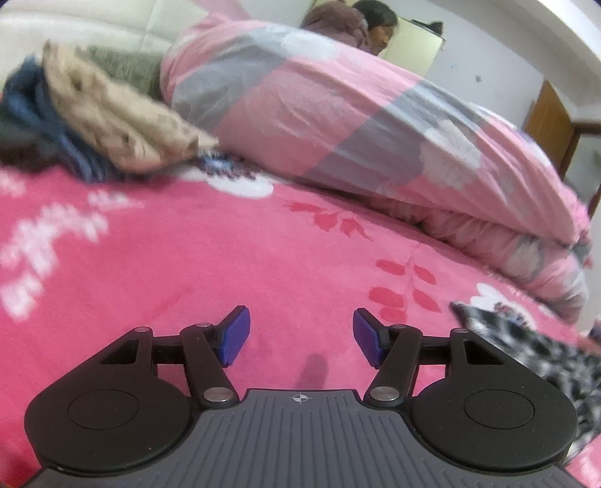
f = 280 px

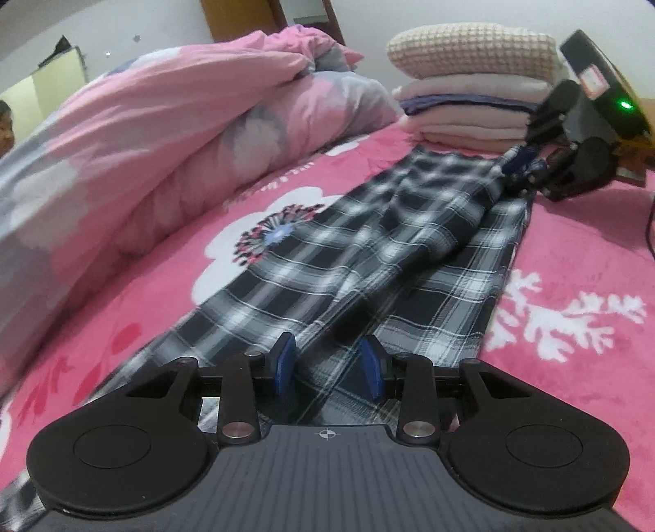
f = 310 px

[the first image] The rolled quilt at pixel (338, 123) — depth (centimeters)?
41.6

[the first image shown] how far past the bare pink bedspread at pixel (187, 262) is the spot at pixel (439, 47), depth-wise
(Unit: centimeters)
133.4

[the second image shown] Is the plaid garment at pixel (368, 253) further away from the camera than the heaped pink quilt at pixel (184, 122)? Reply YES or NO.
NO

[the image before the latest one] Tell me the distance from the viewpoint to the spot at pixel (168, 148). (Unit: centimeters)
25.0

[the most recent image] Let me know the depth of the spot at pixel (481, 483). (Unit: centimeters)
4.1

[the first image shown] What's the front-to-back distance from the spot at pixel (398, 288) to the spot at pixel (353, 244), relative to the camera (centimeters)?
6.0

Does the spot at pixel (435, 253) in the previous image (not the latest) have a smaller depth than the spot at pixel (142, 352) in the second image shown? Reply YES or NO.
NO

